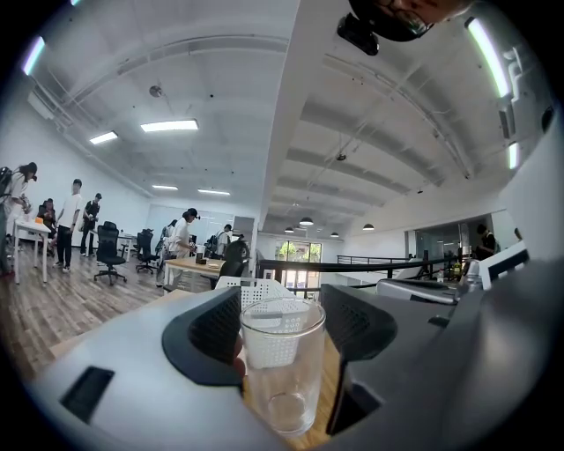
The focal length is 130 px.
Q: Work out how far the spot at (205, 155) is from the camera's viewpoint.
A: Around 3888 millimetres.
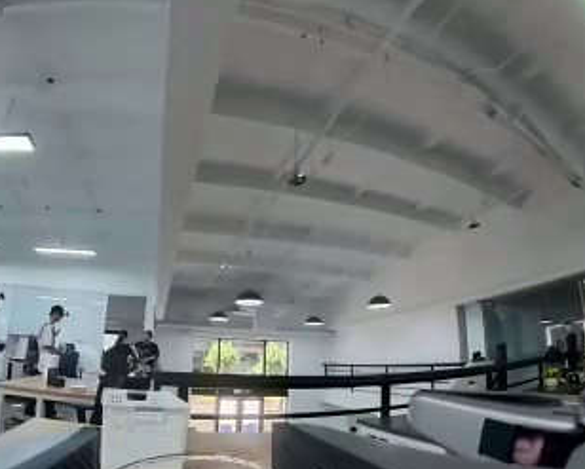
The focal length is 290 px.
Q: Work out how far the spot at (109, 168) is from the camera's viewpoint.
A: Around 3857 millimetres.
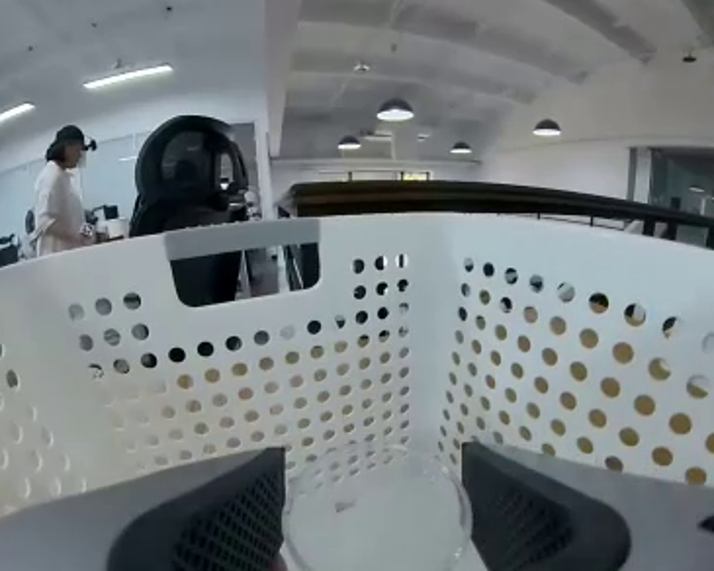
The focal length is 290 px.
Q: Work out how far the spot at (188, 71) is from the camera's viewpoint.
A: Around 4127 millimetres.
